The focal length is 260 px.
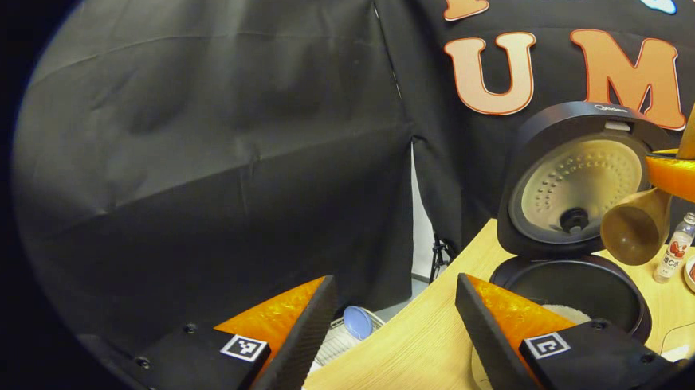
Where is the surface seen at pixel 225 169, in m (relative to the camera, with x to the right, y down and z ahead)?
(-0.290, -0.061, 0.550)

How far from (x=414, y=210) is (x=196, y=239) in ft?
3.316

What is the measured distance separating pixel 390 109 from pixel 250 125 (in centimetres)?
59.4

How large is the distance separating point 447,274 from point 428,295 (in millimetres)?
96

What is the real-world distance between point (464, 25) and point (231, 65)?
796 millimetres

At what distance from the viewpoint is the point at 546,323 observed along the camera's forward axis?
0.230 feet

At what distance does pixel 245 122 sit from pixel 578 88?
930mm

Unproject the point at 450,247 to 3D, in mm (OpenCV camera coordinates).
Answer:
(523, 321, 1217)

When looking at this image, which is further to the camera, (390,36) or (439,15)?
(390,36)

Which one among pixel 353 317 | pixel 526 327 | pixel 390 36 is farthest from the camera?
pixel 353 317

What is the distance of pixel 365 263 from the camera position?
105.0 cm

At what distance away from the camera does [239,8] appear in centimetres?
49.8

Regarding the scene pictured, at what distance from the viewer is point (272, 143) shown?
2.086 ft

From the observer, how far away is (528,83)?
576mm

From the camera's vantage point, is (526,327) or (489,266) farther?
(489,266)

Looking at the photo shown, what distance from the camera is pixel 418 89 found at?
37.09 inches

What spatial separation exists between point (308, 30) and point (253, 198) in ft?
2.032

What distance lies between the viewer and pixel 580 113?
0.492ft

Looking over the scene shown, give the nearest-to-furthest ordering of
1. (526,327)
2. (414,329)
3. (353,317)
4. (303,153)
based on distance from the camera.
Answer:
(526,327) → (414,329) → (303,153) → (353,317)

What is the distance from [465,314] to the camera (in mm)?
118

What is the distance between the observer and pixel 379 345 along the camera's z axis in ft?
1.226

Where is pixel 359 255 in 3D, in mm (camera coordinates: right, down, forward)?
(41, 278, 998)

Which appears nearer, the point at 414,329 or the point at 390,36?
the point at 414,329
